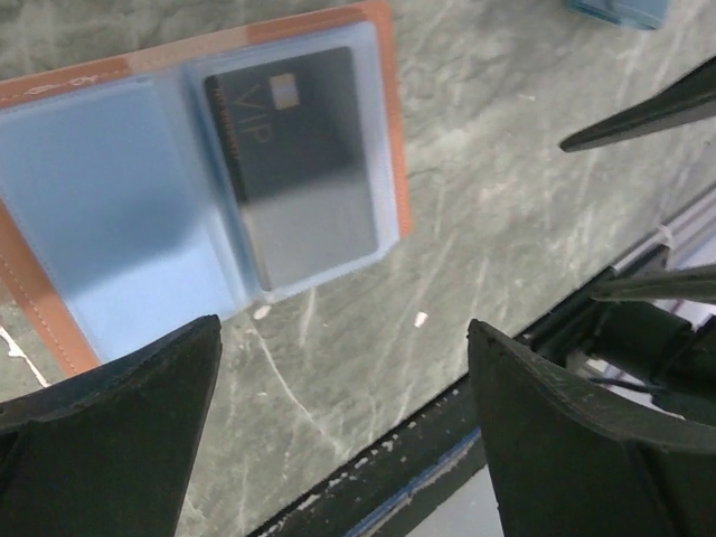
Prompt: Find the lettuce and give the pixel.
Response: not in view

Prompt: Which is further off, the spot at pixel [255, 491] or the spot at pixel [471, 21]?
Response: the spot at pixel [255, 491]

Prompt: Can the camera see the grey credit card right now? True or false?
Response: true

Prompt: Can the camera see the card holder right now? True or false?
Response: true

